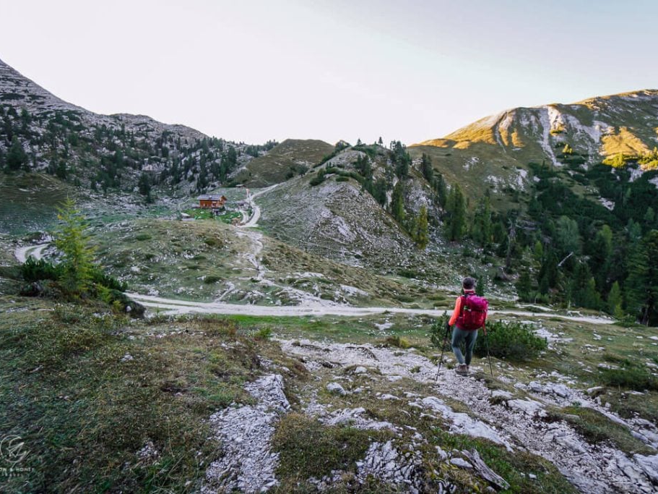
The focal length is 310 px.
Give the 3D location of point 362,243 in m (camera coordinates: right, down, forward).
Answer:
(8.43, -0.73, 73.21)

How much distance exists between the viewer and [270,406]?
7.67m

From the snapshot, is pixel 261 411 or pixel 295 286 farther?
pixel 295 286

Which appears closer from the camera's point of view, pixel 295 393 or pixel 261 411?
pixel 261 411

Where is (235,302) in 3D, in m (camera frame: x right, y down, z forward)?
(-9.72, 5.94, 32.85)

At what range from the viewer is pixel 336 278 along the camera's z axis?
4527cm

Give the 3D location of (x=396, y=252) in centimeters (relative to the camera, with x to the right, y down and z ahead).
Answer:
(1678, 156, 7438)

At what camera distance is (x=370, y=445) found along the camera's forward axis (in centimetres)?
588

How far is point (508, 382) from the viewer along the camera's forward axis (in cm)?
1187

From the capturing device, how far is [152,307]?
93.6 feet

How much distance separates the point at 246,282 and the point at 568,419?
33.6m

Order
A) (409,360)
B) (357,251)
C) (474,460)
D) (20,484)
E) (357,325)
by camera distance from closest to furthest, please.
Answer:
(20,484) → (474,460) → (409,360) → (357,325) → (357,251)

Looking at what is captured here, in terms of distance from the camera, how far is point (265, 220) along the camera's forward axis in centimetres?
7906

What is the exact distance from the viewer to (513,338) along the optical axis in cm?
1633

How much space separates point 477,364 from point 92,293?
21888 mm

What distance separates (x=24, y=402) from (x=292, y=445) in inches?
212

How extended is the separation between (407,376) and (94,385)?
982 cm

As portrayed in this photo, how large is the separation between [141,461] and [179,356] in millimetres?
4033

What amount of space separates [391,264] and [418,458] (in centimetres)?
6540

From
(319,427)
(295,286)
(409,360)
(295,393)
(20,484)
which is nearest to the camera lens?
(20,484)

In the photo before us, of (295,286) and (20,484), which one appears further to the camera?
(295,286)

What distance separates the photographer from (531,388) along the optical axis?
11679 millimetres

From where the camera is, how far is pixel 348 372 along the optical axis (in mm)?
11894
